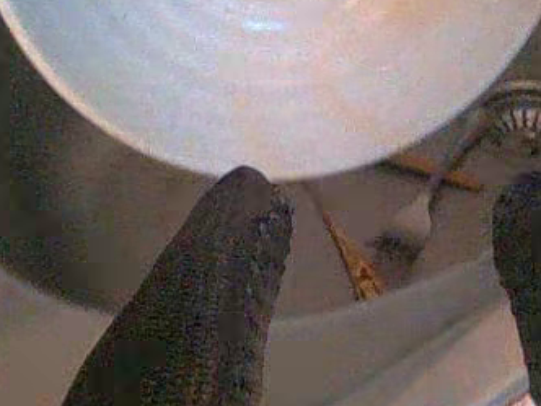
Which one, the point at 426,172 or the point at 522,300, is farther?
the point at 426,172

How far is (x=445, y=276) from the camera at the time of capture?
17.1 cm

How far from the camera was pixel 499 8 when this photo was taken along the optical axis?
0.208 metres

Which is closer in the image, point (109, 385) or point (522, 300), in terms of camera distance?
point (109, 385)

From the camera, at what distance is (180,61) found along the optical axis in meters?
0.221

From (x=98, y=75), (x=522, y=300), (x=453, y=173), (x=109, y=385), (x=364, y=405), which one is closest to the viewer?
(x=109, y=385)

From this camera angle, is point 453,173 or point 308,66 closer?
point 308,66

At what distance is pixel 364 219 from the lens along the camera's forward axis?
0.439m

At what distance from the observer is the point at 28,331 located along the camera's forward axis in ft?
0.569

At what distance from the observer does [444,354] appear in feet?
0.507

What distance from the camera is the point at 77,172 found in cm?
43.0

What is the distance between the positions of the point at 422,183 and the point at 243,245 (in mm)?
387

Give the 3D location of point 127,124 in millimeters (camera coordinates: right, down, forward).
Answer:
(-43, -24, 204)

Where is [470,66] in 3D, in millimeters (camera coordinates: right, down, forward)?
(68, -46, 216)

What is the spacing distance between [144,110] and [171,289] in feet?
0.469

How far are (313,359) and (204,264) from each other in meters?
0.089

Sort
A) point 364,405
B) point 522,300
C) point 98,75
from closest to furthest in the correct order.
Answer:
point 522,300, point 364,405, point 98,75

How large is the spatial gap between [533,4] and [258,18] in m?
0.093

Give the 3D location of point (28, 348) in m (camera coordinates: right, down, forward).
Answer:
(-0.059, 0.036, 0.170)

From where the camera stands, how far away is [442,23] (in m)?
0.220

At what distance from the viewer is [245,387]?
0.075 m

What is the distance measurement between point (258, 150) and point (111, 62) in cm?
5.4

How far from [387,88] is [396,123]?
0.51 inches
